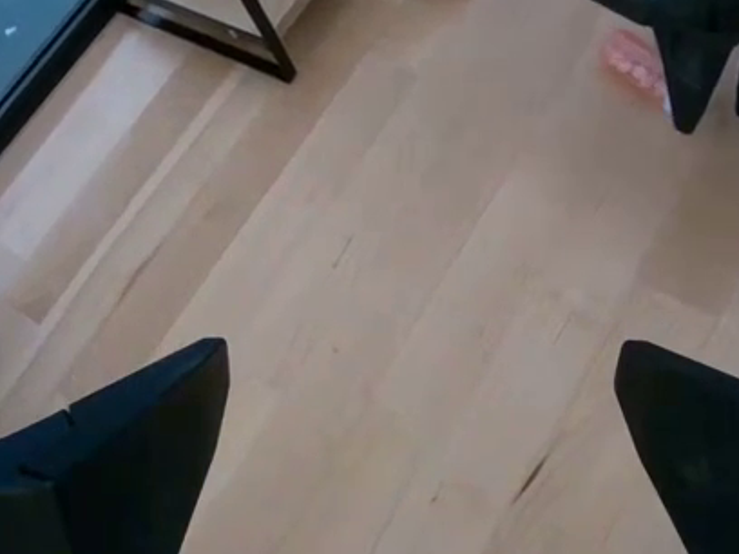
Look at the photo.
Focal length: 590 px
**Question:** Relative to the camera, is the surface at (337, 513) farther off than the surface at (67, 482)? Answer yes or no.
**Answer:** Yes

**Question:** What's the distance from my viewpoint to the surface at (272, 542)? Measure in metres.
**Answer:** About 0.327 m

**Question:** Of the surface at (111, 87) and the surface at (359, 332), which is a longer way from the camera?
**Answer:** The surface at (111, 87)

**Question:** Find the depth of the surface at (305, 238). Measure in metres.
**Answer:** About 0.391 m

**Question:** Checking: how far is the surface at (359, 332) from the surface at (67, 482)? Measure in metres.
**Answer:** About 0.298 m

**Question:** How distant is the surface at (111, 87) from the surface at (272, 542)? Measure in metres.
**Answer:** About 0.380 m

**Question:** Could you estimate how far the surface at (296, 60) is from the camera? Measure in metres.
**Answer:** About 0.446 m

